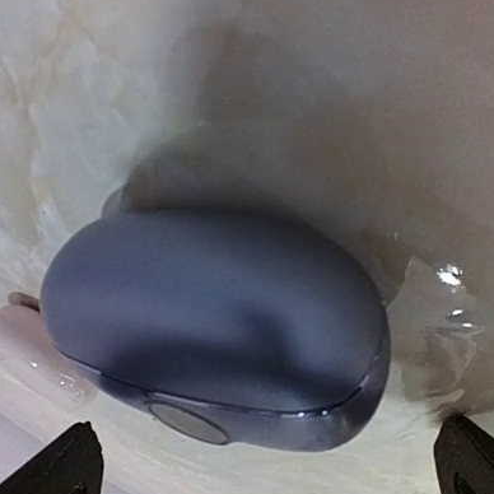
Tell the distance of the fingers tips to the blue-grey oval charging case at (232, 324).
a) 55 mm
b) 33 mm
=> a
